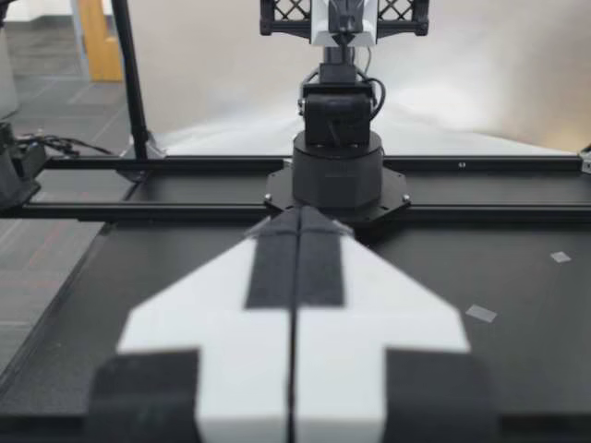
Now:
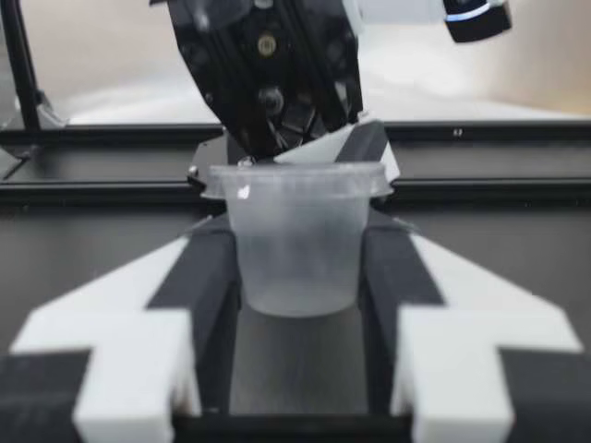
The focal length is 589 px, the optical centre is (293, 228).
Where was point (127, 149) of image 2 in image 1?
[213, 176]
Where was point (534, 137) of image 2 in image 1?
[521, 169]
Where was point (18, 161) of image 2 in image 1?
[134, 183]
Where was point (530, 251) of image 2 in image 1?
[500, 260]
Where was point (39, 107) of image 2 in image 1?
[146, 143]
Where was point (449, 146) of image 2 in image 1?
[454, 176]
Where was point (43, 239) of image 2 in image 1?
[169, 245]
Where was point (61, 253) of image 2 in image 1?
[183, 255]
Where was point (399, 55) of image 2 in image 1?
[420, 96]
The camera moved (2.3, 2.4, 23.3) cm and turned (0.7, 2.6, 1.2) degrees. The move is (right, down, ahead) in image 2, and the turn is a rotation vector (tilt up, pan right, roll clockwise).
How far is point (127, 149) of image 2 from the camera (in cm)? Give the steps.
Match in image 1: (213, 176)
Lens distortion: small
With the camera's turn undone = (213, 176) rotated by (-0.7, -2.6, -1.2) degrees = (185, 185)
Disparity in x = 185 - 127 = 58 px
Pixels from centre = 185 - 293 = -108 px
Depth = (focal length * move right - pixels from centre * move ahead) / disparity = (589 * 2.3 - (-108) * 23.3) / 58 = (1354.7 - (-2516.4)) / 58 = 3871.1 / 58 = 66.7 cm
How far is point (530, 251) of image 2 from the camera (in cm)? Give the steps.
Match in image 1: (500, 260)
Lens distortion: small
With the camera's turn undone = (500, 260) rotated by (-0.7, -2.6, -1.2) degrees = (471, 263)
Disparity in x = 471 - 530 = -59 px
Pixels from centre = 471 - 293 = 178 px
Depth = (focal length * move right - pixels from centre * move ahead) / disparity = (589 * 2.3 - 178 * 23.3) / (-59) = (1354.7 - 4147.4) / (-59) = -2792.7 / (-59) = 47.3 cm
